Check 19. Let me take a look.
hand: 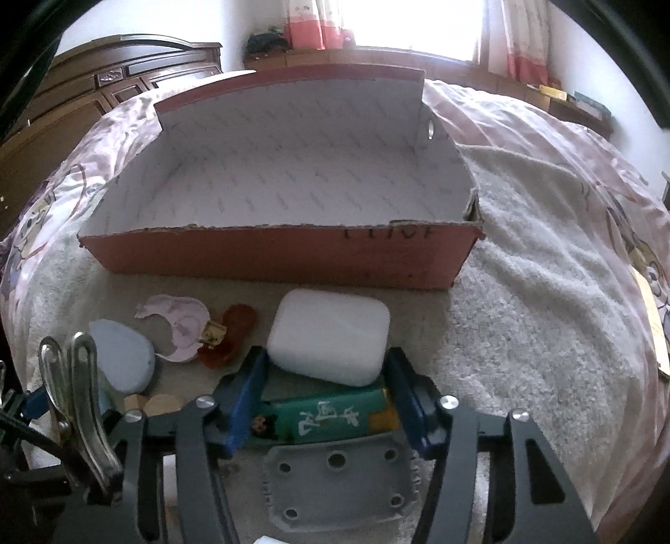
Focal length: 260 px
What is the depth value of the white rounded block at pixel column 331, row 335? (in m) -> The white rounded block at pixel column 331, row 335 sits about 0.109m away.
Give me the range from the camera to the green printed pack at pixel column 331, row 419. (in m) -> 0.098m or so.
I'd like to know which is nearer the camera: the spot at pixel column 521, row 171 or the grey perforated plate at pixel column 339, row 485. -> I'd say the grey perforated plate at pixel column 339, row 485.
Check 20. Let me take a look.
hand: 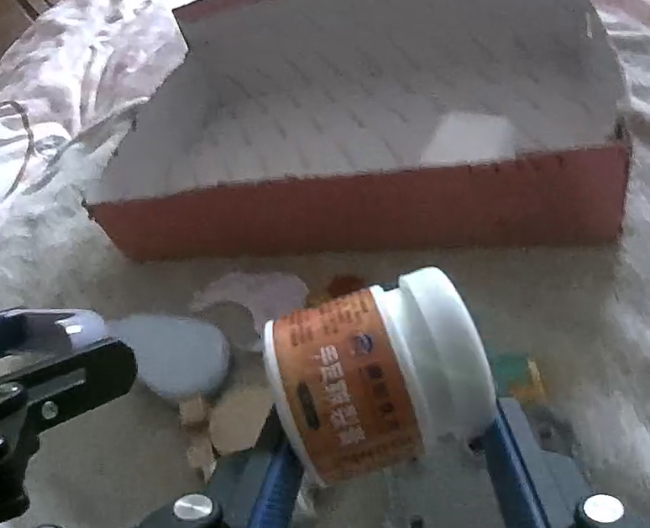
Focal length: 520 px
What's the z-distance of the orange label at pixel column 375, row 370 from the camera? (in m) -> That's 0.096m.
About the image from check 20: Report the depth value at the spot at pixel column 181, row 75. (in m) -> 0.351m from the camera.
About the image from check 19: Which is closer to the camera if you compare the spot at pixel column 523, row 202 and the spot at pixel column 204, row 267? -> The spot at pixel column 204, row 267, by the look of it.
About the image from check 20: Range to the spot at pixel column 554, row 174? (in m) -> Around 0.178m.
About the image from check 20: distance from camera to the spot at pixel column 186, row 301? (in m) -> The depth is 0.260m.
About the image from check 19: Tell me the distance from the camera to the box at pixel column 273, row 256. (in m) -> The box at pixel column 273, row 256 sits about 0.123m away.
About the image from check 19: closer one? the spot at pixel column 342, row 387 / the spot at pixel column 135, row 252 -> It's the spot at pixel column 342, row 387.
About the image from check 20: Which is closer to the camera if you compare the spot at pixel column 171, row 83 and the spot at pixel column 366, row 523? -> It looks like the spot at pixel column 366, row 523 is nearer.
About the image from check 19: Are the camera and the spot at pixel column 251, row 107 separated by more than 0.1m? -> Yes.
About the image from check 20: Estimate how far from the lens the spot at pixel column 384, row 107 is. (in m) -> Looks like 0.310m.
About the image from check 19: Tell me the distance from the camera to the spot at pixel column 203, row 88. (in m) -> Around 0.173m.
